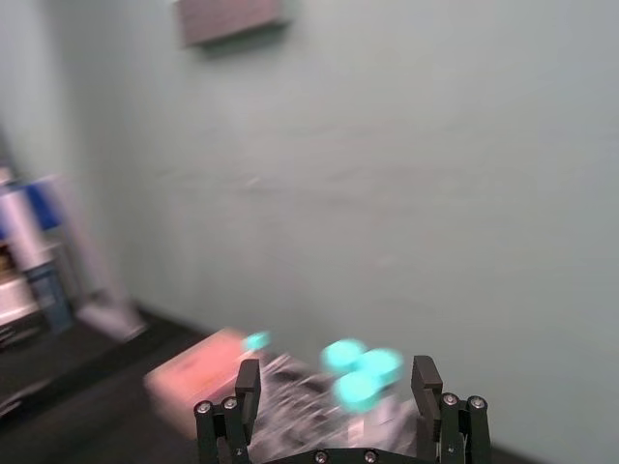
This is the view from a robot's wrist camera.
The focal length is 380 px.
What's the depth of the point at (76, 114) in this frame, in millimetres? A rough figure will do. Return JSON.
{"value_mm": 1206}
depth from camera for the point at (192, 58)
Measure in millimetres. A rough figure will do. Return JSON.
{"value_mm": 841}
what is distance of the point at (145, 139) to the camera
Measure in millimetres. A rough figure will do. Return JSON.
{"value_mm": 1035}
Pick the farther one: the point at (191, 71) or the point at (313, 76). Return JSON.
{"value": "point at (191, 71)"}
Let me know the depth of the point at (557, 223). Measure in millimetres. A rough figure will do. Return JSON.
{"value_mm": 534}
I'm wondering how far the point at (192, 58) is from the point at (557, 223). Measure in millimetres. A rough figure will do. Return JSON.
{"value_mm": 779}
